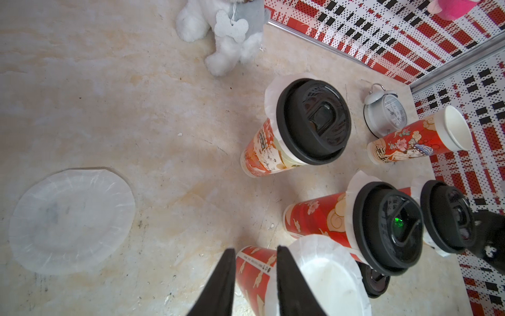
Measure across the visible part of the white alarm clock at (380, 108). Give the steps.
Actual span ~ 11.1 cm
Opposite edges: (364, 116), (399, 101)
Apparent span = sqrt((399 - 364)**2 + (116 - 101)**2) = 38 px
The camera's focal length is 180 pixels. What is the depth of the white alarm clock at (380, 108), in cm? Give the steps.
Depth = focal length * actual span / apparent span = 180 * 11.1 / 38 = 52.6 cm
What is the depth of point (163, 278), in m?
0.243
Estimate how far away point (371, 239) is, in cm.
17.1
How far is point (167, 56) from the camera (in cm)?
32.8
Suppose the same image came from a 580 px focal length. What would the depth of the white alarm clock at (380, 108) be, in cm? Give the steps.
Depth = focal length * actual span / apparent span = 580 * 11.1 / 38 = 169.4 cm
